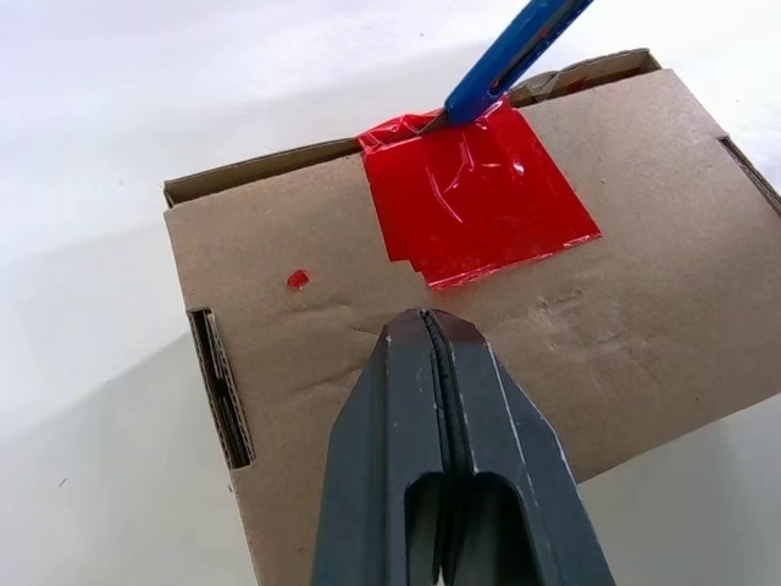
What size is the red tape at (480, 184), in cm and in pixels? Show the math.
Physical size: about 4.8 cm
Opposite edges: (378, 217), (553, 161)
Size in the image = sqrt((553 - 378)^2 + (217 - 161)^2) = 184 px
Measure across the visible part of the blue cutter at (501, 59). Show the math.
Physical size: about 1.0 cm
Opposite edges: (489, 48), (519, 76)
Size in the image = sqrt((519 - 489)^2 + (76 - 48)^2) = 41 px
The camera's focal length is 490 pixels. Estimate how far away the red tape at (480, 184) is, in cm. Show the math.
Depth = focal length * physical size / size in the image = 490 * 4.8 / 184 = 12.8 cm
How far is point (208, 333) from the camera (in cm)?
10.3
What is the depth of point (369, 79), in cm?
21.9
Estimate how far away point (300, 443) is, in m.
0.093
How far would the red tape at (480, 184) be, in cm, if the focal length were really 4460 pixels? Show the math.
Depth = focal length * physical size / size in the image = 4460 * 4.8 / 184 = 116.3 cm
